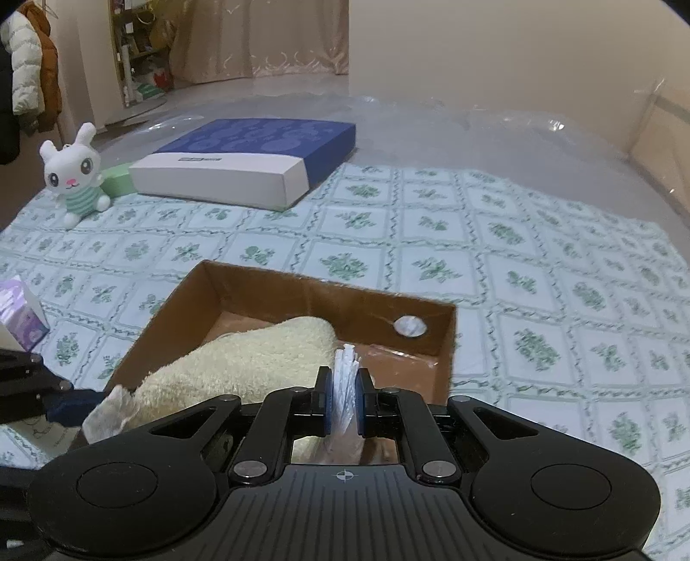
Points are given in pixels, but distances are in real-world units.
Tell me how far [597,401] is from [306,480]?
300 millimetres

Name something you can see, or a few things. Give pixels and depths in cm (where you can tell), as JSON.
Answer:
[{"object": "cream towel", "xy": [242, 367]}, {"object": "flat box", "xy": [246, 162], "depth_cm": 41.9}, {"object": "white cloth", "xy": [345, 380]}]

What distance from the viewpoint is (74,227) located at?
45.5 cm

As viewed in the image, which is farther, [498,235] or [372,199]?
[372,199]

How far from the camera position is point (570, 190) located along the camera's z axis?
0.516 metres

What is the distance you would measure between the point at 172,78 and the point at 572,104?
2369 millimetres

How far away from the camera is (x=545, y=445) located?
6.3 cm

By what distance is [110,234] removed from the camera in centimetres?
42.3

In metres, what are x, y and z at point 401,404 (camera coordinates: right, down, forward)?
(0.017, 0.033, 0.094)

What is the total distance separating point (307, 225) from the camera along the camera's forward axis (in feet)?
1.306

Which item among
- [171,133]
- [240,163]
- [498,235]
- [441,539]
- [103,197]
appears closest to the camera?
[441,539]

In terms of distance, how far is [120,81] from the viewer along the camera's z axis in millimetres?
1257

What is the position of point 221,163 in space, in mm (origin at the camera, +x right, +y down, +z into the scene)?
(-182, -198, 424)

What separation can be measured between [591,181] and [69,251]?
1103 mm

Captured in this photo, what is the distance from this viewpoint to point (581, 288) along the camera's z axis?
1.042 ft

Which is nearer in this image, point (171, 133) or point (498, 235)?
point (498, 235)

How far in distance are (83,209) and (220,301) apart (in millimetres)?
464

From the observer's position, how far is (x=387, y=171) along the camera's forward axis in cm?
51.2
